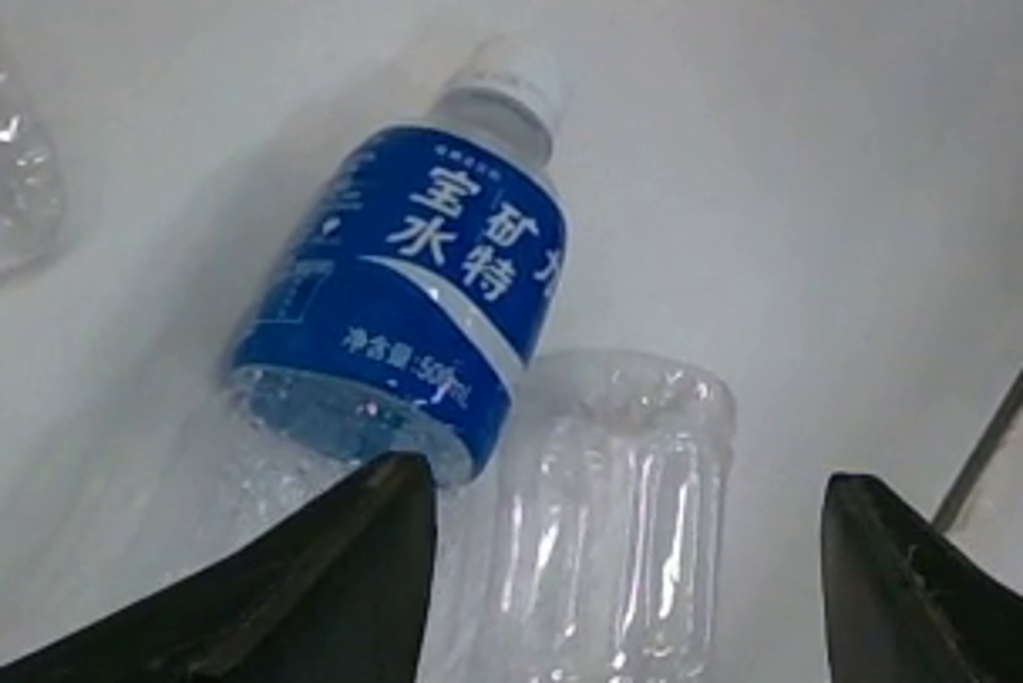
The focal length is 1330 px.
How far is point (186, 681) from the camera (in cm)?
8.2
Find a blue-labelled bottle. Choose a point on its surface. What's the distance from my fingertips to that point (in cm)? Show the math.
Where the fingertips would meet: pixel (619, 490), depth ≈ 14.9 cm
Blue-labelled bottle: pixel (392, 331), depth ≈ 28.9 cm
Forward = object depth - fingertip depth = 28.9 - 14.9 = 14.0 cm
Right of the fingertips ≈ -5.5 cm
Down from the fingertips ≈ -1.9 cm
Total distance = sqrt(forward^2 + right^2 + down^2) = sqrt(14.0^2 + (-5.5)^2 + (-1.9)^2) = 15.2 cm
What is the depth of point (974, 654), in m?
0.089
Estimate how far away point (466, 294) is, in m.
0.300
